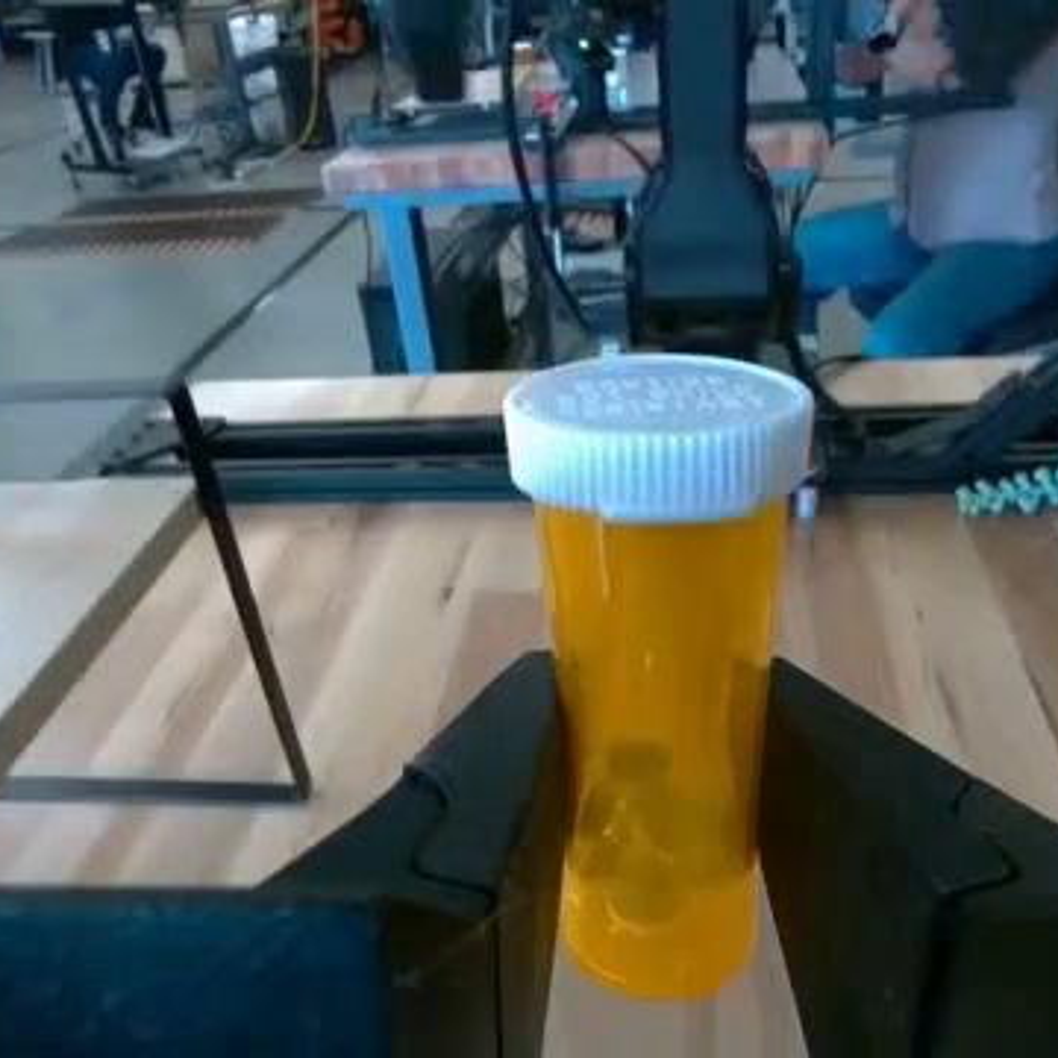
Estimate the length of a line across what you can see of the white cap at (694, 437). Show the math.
True size ≈ 2.6 cm
Opposite edges: (506, 437), (809, 437)
Apparent size = 809 - 506 = 303 px
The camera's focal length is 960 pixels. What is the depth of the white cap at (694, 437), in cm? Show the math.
Distance from the camera = focal length · true size / apparent size = 960 · 2.6 / 303 = 8.2 cm
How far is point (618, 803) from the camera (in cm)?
9.1
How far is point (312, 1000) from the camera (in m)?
0.035
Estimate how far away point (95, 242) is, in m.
4.319
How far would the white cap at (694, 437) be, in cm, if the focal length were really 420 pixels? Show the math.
Distance from the camera = focal length · true size / apparent size = 420 · 2.6 / 303 = 3.6 cm
